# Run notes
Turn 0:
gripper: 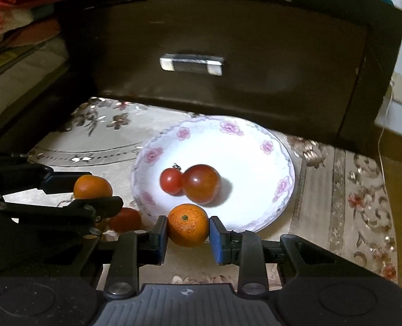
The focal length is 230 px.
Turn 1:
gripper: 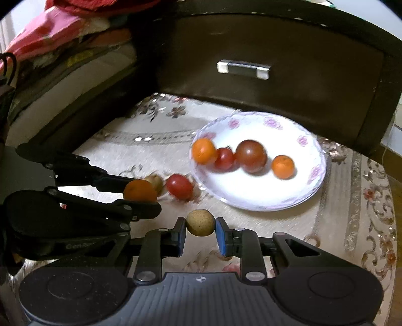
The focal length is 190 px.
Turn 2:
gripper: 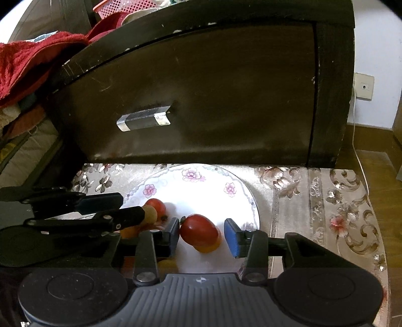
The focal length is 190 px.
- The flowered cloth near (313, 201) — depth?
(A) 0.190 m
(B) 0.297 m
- (A) 0.190 m
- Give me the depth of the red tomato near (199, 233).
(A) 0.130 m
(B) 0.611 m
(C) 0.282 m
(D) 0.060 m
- (A) 0.130 m
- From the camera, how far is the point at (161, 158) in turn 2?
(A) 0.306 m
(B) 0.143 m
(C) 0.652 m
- (A) 0.306 m
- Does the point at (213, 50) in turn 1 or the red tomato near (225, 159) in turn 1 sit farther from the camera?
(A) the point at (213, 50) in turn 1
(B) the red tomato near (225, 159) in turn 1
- (A) the point at (213, 50) in turn 1
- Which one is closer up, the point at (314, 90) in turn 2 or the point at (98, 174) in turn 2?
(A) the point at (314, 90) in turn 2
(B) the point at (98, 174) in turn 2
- (A) the point at (314, 90) in turn 2
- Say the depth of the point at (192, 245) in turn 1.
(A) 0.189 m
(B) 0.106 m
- (A) 0.189 m
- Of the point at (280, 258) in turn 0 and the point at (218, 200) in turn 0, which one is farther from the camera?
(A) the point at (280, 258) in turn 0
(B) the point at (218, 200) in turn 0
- (B) the point at (218, 200) in turn 0
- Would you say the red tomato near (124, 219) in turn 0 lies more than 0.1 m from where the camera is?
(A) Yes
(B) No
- (A) Yes
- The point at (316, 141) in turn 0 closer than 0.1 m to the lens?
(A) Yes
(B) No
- (B) No
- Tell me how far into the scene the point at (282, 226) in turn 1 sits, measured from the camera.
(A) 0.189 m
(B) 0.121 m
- (A) 0.189 m
